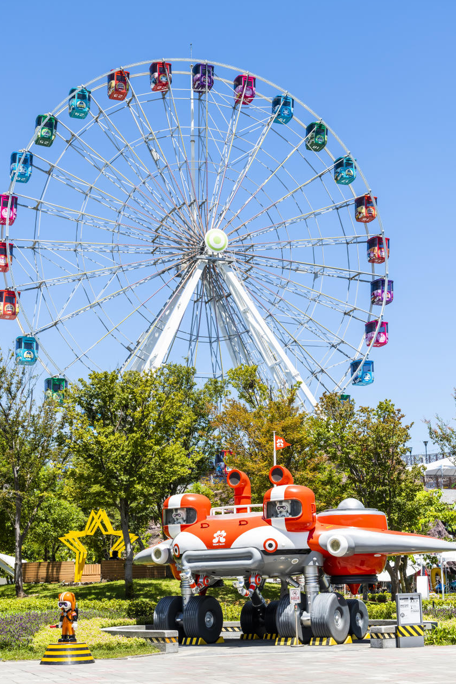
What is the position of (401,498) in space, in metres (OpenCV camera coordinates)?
(6.51, 5.87, 30.89)

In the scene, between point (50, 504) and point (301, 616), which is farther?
point (50, 504)

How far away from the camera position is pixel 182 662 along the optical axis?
15219mm

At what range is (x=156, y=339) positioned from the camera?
3706cm

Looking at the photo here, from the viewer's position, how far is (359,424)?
3200 centimetres

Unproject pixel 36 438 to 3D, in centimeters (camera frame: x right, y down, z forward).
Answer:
(-853, 433, 3676)

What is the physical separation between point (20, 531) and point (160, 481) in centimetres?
848

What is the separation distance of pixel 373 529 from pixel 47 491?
1078 inches

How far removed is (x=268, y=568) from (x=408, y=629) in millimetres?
3338

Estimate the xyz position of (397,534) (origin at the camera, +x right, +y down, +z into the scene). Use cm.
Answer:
(398, 453, 1937)

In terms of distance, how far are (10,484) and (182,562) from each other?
21297 millimetres

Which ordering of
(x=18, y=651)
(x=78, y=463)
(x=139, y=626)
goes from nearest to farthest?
(x=18, y=651), (x=139, y=626), (x=78, y=463)

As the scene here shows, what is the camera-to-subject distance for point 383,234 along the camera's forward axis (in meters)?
40.2

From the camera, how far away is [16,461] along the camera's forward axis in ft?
120

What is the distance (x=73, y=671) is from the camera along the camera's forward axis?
13.7 metres

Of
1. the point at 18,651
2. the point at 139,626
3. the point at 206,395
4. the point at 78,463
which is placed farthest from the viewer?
the point at 206,395

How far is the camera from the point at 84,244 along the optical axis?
36.8 metres

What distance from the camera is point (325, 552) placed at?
18991mm

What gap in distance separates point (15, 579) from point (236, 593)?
31.8 feet

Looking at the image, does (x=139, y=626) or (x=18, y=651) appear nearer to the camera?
(x=18, y=651)

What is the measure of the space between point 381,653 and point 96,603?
42.4 ft

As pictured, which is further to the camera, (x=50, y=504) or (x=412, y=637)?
(x=50, y=504)

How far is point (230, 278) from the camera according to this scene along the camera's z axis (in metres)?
38.1
